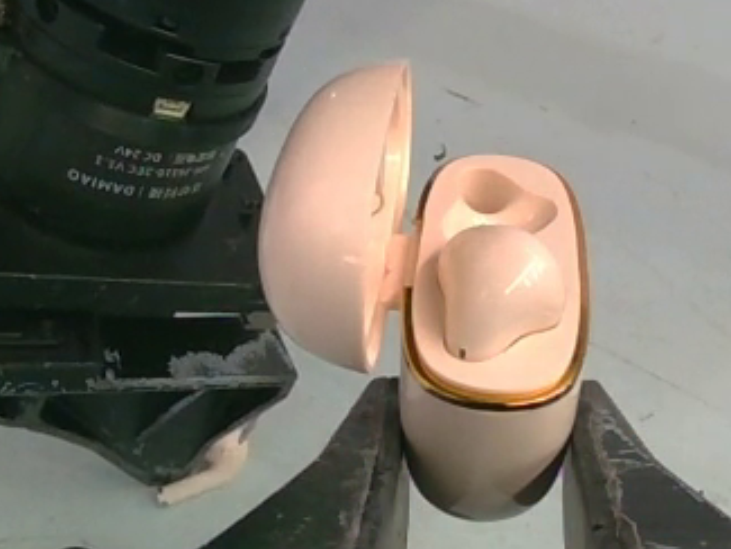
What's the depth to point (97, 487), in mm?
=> 315 mm
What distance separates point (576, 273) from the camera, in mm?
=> 115 mm
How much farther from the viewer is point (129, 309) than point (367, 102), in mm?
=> 112 mm
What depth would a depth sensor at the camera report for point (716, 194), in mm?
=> 416 mm
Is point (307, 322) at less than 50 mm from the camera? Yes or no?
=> no
